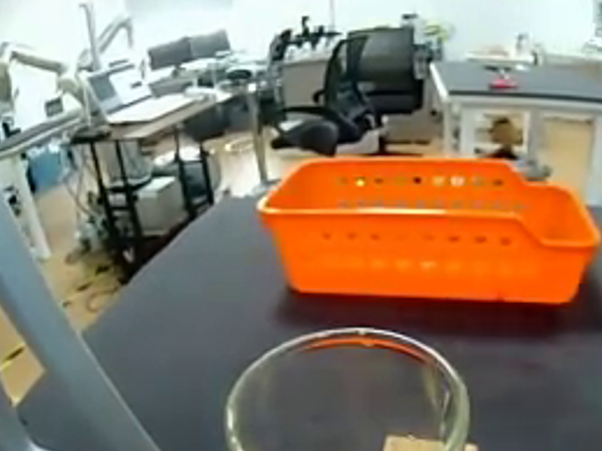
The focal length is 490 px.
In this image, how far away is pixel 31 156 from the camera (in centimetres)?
442.4

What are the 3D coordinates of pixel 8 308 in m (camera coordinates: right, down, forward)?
(-0.129, 0.028, 0.187)

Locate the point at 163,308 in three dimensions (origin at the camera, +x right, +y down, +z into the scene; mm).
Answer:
(-137, 77, 473)

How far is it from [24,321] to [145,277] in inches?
13.98

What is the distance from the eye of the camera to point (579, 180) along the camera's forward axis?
2778mm

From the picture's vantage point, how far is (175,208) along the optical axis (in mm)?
2654

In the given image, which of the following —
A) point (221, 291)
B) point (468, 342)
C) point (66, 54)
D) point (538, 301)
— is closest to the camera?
point (468, 342)

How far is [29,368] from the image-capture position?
69.32 inches

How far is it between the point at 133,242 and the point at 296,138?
0.934 meters

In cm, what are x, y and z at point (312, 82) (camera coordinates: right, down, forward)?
(6.4, -113.9, 381.5)

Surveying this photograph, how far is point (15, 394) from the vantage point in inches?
63.63

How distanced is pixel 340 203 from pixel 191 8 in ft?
18.609

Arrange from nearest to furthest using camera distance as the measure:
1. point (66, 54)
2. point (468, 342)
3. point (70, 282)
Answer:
point (468, 342) < point (70, 282) < point (66, 54)

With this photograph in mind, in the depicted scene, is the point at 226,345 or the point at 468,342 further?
the point at 226,345

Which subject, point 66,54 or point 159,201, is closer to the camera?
point 159,201

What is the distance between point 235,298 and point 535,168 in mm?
2073

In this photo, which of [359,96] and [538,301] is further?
[359,96]

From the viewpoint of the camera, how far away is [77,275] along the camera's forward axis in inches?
97.36

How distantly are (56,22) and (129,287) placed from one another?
562.1 centimetres

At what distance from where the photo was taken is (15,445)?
0.272 metres

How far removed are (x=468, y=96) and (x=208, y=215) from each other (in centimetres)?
118.8

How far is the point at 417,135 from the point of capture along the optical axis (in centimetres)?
377.1

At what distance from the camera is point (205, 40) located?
540.4cm
